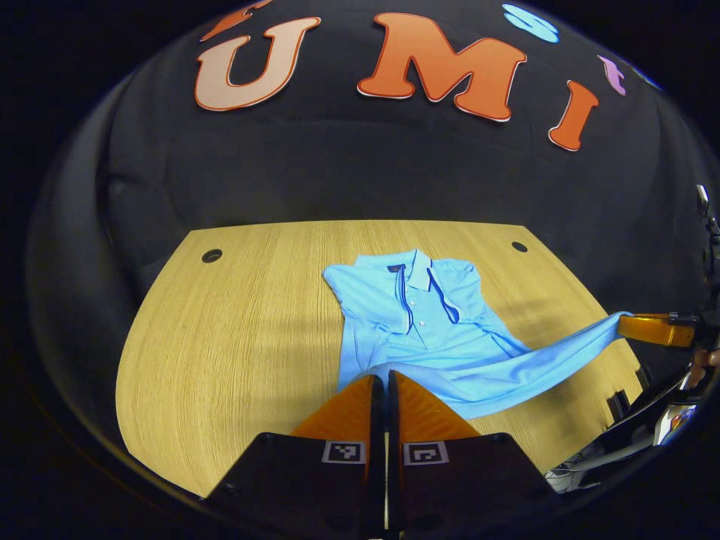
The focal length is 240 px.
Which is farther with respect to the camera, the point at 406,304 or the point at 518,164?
the point at 518,164

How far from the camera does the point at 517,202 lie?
62.5 cm

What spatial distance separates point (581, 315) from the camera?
1.268ft

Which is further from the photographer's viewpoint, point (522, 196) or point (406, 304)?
point (522, 196)

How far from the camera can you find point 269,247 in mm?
587

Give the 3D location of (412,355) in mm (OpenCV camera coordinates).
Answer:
(79, 150, 341)

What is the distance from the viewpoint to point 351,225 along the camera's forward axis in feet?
2.237

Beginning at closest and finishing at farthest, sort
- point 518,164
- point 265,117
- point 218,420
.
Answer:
point 218,420
point 265,117
point 518,164

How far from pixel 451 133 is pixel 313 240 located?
46.3 centimetres

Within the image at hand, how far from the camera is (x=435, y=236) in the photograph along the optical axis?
2.129 feet

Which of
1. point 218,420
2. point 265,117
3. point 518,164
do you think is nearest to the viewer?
point 218,420

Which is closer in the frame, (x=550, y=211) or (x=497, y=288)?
(x=497, y=288)

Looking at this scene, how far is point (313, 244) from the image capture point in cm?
59.8

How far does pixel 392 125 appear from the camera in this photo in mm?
449

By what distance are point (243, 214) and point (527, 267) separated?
0.819 m

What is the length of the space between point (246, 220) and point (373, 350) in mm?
557

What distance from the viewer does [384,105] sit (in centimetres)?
40.8

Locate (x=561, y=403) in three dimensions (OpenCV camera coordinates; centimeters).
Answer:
(33.3, 25.8, 23.2)

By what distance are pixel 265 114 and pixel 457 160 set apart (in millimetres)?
486

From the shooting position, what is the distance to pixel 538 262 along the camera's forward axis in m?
0.561

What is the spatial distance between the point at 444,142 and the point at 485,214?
335 millimetres

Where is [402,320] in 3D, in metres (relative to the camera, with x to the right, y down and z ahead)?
(0.071, 0.097, 0.392)

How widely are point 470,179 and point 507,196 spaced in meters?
0.162
